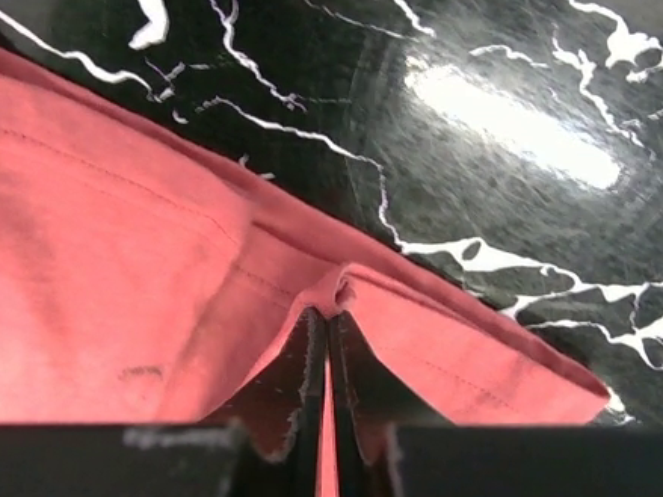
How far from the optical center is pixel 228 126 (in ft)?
0.512

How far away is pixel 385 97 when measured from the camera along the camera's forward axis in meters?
0.153

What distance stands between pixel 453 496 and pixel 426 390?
0.159 m

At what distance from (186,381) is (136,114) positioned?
0.084 m

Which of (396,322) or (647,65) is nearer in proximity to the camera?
(647,65)

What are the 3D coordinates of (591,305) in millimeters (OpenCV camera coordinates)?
(80, 18, 182)

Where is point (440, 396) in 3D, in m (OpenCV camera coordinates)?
(0.034, 0.047, 0.187)

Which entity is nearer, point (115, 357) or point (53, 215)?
point (53, 215)

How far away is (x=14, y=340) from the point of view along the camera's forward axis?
0.179 m

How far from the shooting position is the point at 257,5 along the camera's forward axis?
0.467ft

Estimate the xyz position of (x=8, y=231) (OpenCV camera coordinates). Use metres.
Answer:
(-0.089, -0.005, 0.162)

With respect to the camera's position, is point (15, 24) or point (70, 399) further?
point (70, 399)

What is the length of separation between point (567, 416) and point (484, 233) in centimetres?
7.1

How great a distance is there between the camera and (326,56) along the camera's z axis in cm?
14.8

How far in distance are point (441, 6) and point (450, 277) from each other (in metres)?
0.076

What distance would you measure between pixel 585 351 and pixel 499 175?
69mm

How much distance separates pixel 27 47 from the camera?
0.147 metres

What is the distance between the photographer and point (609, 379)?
19.5 centimetres

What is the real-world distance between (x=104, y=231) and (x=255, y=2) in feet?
0.243

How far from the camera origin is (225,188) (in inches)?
6.26

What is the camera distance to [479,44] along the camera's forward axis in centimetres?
14.7
